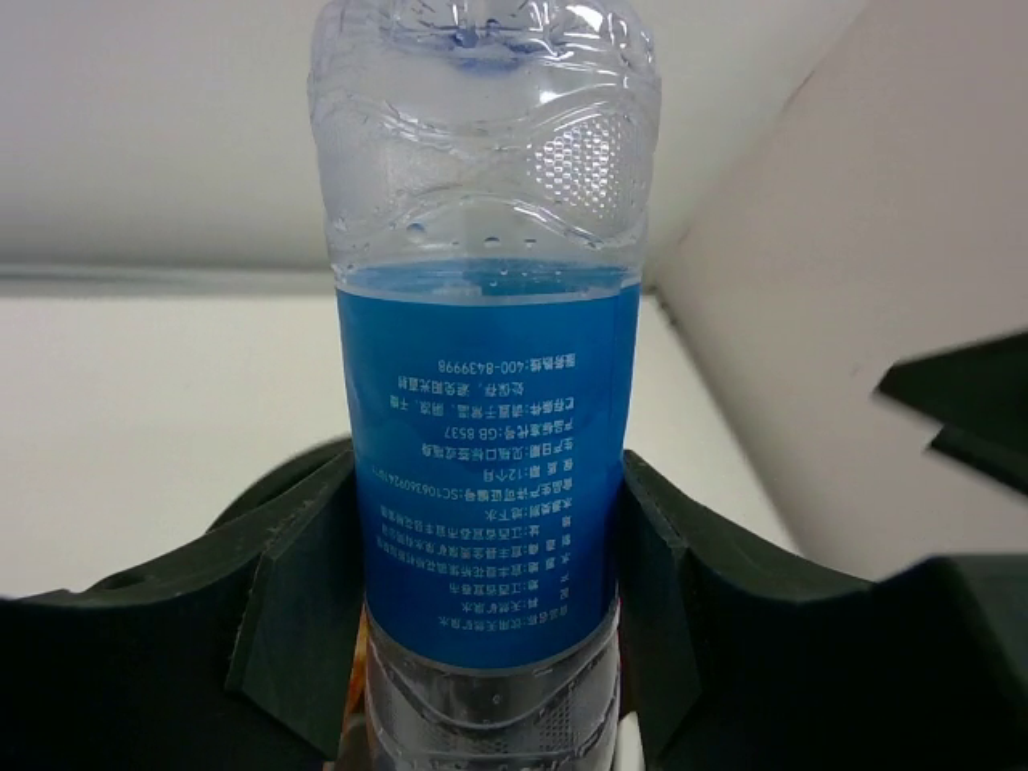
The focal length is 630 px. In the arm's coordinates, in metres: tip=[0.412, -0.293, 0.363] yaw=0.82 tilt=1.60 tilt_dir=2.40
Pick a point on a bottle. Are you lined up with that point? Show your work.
Bottle: pixel (489, 450)
Going straight down, the gripper lands at: (491, 464)
Gap right in the image ≈ -0.017 m
Gap up in the image ≈ -0.026 m, ignoring height (the point only appears above the landing spot because of the viewpoint)
Image right, in the arm's axes = (cos(yaw), sin(yaw)) = (cos(0.82), sin(0.82)) = (0.682, 0.731)
Image up, in the arm's axes = (-sin(yaw), cos(yaw)) = (-0.731, 0.682)
Move = gap right · image right + gap up · image up = -0.017 · (0.682, 0.731) + (-0.026) · (-0.731, 0.682) = (0.007, -0.030) m
Target = tip + move = (0.412, -0.293) + (0.007, -0.030) = (0.419, -0.323) m
Length of the move = √(0.007² + (-0.030)²) = 0.031 m
Lined up (within 0.02 m)? 0.031 ≥ 0.02, so no
